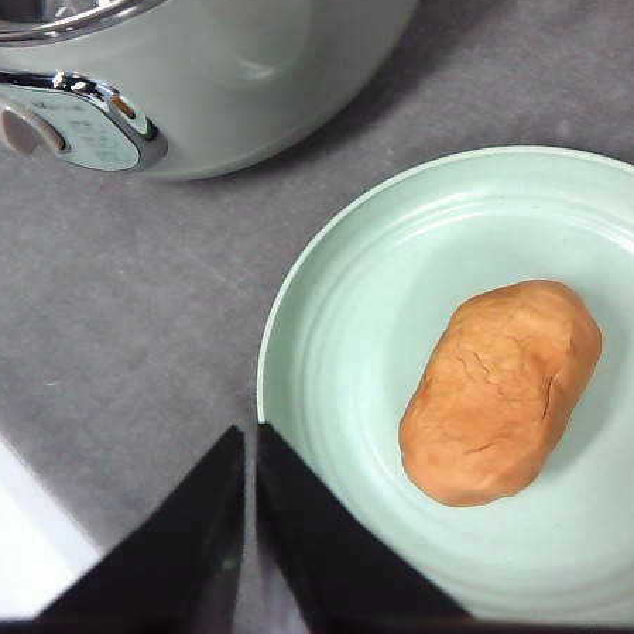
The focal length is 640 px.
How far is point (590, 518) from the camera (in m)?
0.245
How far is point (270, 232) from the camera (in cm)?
33.4
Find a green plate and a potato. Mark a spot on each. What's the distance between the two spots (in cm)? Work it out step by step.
Green plate: pixel (589, 545), depth ≈ 24.2 cm
Potato: pixel (513, 359), depth ≈ 22.2 cm
Offset in the image plane ≈ 8.1 cm
Depth offset = 24.2 - 22.2 = 2.0 cm
Total distance = sqrt(offset in the image plane^2 + depth offset^2) = sqrt(8.1^2 + 2.0^2) = 8.3 cm
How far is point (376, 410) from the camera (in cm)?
28.7
